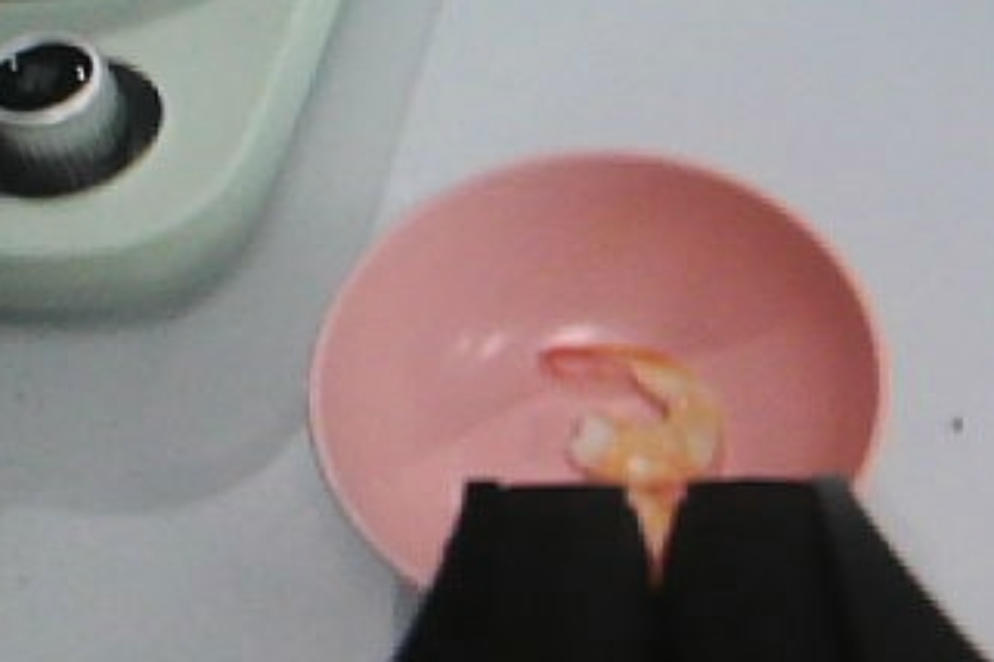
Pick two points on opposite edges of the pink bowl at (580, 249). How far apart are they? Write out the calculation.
True size: about 13.4 cm
Edges: (312, 412), (853, 280)
Size in pixels = sqrt((853 - 312)^2 + (412 - 280)^2) = 557 px
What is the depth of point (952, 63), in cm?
50.4
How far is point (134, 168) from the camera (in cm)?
39.3
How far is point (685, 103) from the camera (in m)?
0.49
